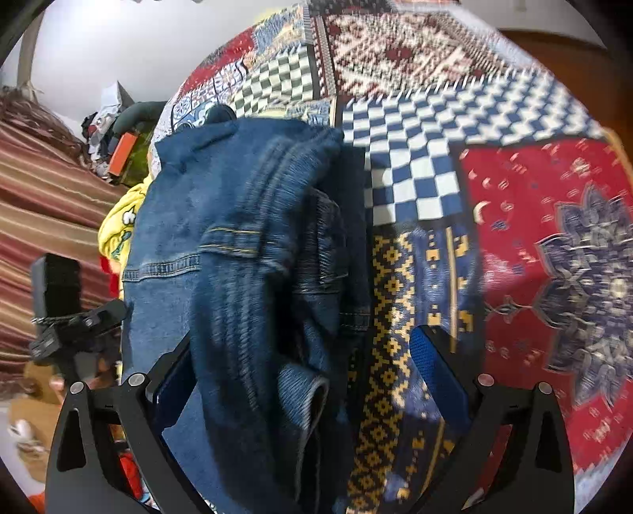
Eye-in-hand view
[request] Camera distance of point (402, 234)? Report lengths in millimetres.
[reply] Close to 126 mm.
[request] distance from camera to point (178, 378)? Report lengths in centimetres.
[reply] It's roughly 7.1 cm from the lens.
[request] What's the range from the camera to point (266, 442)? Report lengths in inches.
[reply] The camera is 2.8 in from point (266, 442).
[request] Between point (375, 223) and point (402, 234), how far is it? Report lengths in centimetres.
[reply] roughly 1.9 cm
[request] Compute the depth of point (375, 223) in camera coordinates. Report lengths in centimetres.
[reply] Around 13.8 cm.
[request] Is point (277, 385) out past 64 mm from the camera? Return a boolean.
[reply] true
